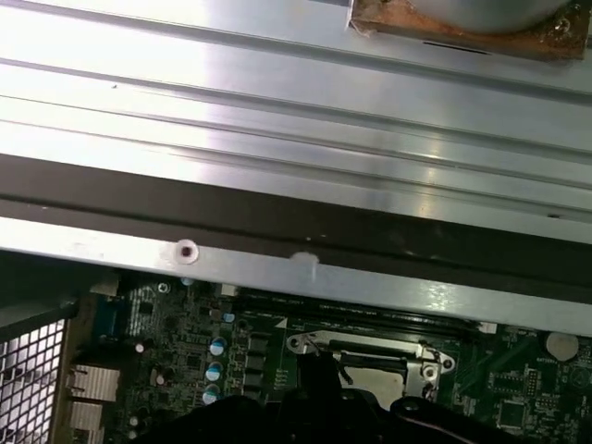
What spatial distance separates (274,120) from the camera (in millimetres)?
247

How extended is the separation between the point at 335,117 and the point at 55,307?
192 millimetres

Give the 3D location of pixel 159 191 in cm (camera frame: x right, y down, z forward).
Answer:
(-2.5, -0.7, 6.9)

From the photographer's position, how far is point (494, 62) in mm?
248

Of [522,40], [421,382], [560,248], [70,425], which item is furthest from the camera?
[522,40]

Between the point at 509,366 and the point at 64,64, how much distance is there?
13.52 inches

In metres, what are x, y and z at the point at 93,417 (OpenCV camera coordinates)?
(-0.104, 0.100, 0.189)

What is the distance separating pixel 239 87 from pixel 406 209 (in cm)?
14.0

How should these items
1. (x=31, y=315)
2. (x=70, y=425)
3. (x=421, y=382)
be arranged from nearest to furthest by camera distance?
(x=31, y=315) → (x=70, y=425) → (x=421, y=382)

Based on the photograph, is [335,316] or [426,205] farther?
[426,205]

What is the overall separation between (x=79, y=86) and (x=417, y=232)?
0.836 ft

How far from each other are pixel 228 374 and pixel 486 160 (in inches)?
8.63

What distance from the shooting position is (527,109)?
25.0cm

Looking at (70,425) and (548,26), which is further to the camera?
(548,26)

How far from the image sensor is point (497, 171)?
252mm

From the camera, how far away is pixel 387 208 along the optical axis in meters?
0.25

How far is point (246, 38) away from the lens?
9.60 inches

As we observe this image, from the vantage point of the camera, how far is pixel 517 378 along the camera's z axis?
8.81 inches

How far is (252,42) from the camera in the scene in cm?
24.4

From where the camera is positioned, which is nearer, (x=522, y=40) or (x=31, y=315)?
(x=31, y=315)

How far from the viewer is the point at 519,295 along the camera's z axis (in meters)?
0.07

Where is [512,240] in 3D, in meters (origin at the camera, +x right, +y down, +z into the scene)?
(0.043, 0.003, 0.071)

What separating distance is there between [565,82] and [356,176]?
158mm
